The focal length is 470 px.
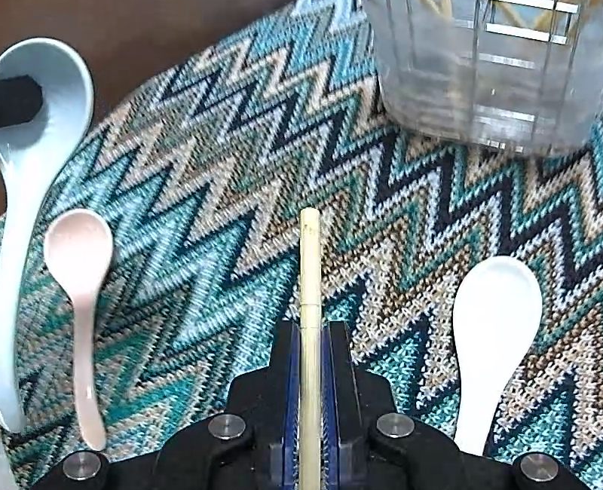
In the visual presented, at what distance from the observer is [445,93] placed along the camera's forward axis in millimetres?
246

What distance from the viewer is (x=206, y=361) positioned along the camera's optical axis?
239mm

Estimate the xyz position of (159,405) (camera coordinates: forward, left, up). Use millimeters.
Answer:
(230, 75, -86)

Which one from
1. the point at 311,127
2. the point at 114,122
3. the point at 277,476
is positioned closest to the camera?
the point at 277,476

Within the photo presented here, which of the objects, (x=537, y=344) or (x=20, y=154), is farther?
(x=537, y=344)

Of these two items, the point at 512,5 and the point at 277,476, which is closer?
the point at 277,476

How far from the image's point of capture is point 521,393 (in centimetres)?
19.6

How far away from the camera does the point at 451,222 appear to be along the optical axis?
0.25 m

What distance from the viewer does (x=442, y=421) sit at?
7.78 inches

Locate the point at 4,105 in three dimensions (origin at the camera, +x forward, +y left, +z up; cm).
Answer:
(14.3, 11.2, 5.0)

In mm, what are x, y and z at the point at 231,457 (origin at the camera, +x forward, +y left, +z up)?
(76, 12, -38)

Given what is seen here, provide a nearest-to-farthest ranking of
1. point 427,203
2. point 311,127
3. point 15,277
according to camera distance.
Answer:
1. point 15,277
2. point 427,203
3. point 311,127

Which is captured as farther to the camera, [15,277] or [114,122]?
[114,122]

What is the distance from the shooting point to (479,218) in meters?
0.25

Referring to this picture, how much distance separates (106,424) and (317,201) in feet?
0.59

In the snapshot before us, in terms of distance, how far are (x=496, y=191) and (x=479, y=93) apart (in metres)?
0.06

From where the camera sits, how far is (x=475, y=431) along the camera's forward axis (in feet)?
0.60

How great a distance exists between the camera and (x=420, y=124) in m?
0.28

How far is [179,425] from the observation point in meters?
0.22

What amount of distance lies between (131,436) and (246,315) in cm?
9.3

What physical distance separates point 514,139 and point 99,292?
273mm

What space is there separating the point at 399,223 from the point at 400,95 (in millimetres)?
80

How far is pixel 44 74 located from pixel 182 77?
231 millimetres
